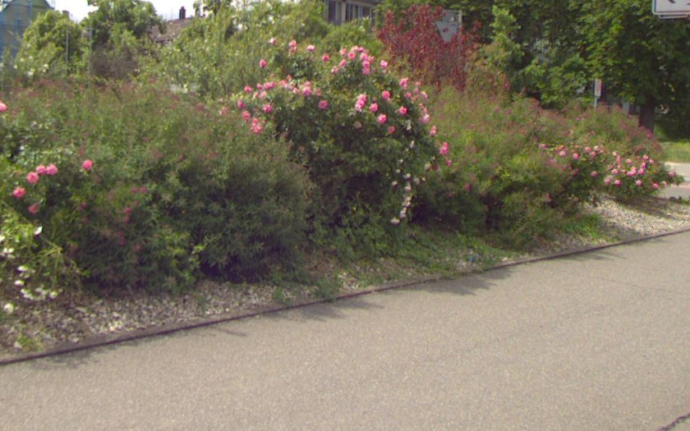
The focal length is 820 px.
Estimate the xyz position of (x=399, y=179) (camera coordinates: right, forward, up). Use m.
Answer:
(0.47, 7.58, 0.33)

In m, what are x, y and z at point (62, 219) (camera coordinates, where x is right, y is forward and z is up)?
(-1.84, 5.12, -0.04)

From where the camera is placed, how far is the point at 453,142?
8460 mm

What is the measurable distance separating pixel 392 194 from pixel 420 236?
974mm

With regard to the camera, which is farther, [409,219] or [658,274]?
[409,219]

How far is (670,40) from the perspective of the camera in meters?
39.6

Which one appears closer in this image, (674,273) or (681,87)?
(674,273)

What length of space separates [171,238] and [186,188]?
444 millimetres

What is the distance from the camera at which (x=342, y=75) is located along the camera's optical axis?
7.18 m

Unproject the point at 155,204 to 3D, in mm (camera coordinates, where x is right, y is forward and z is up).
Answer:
(-1333, 5649, 64)

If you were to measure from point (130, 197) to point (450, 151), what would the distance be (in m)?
3.95

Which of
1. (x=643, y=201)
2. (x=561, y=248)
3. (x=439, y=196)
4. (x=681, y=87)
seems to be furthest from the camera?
(x=681, y=87)

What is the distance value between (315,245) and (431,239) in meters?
1.51

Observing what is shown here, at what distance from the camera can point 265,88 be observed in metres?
6.97

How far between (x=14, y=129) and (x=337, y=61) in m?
3.05

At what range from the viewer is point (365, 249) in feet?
24.0

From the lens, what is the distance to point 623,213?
1155 cm

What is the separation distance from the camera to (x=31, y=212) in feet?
17.2

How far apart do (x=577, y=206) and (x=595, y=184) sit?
1.88 meters

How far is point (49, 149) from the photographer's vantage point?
16.4 feet

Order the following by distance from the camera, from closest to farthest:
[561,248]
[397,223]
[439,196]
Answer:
1. [397,223]
2. [439,196]
3. [561,248]

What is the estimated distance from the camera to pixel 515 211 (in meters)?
8.93

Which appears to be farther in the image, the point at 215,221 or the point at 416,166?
the point at 416,166
